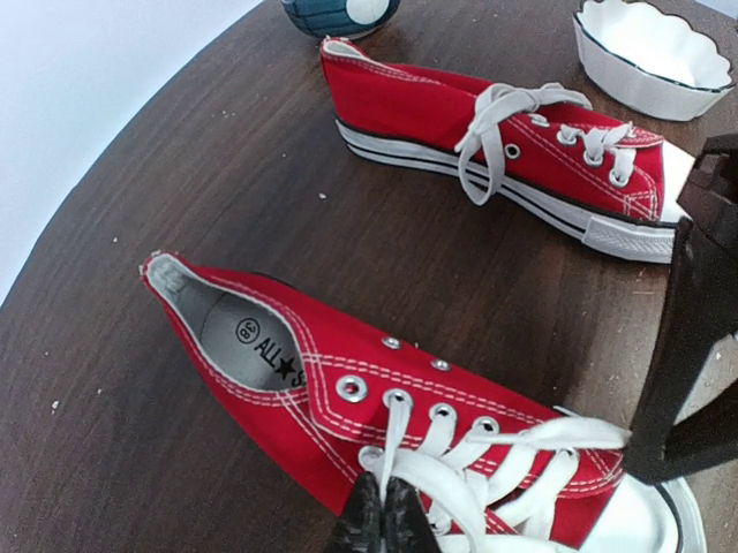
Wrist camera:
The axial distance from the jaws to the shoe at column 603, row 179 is 10 centimetres.
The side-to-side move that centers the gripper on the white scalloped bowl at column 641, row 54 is 22 centimetres to the right.
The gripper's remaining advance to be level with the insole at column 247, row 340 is 9 centimetres.
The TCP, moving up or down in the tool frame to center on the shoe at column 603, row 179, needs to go 7 centimetres up.
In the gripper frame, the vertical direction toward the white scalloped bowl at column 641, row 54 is up.
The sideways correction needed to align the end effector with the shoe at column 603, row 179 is 10 centimetres to the right.
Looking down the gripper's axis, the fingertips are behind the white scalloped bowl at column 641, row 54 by 24 centimetres.
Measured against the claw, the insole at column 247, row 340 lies left.
